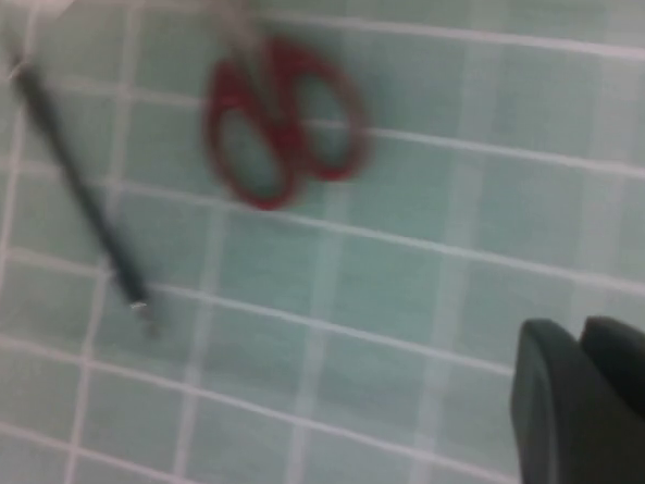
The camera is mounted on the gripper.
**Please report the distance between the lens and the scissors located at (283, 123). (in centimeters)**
Around 26.2 centimeters.

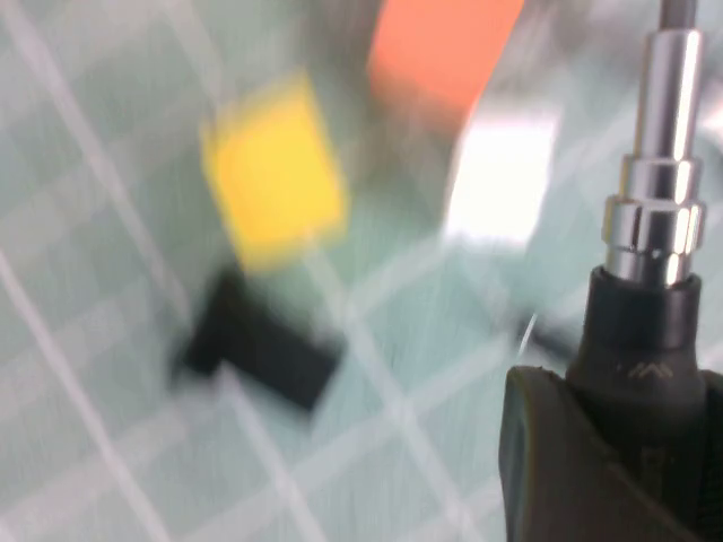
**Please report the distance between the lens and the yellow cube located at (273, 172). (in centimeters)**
Around 20.3 centimeters.

